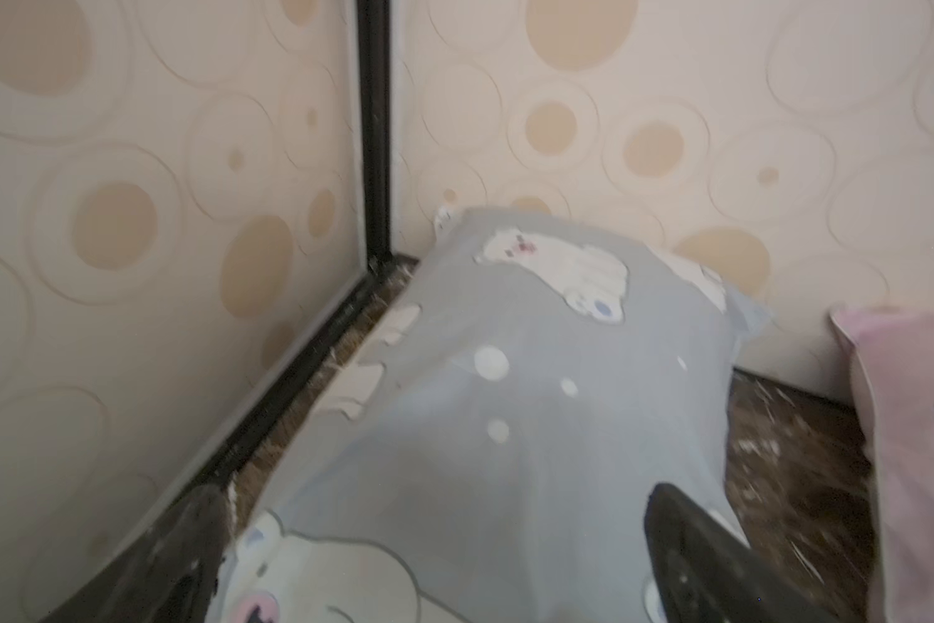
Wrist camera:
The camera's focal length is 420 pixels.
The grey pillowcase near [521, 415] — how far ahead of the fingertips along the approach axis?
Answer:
about 114 mm
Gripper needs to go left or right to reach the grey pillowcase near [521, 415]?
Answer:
right
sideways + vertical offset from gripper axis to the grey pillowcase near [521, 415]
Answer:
49 mm right and 88 mm down
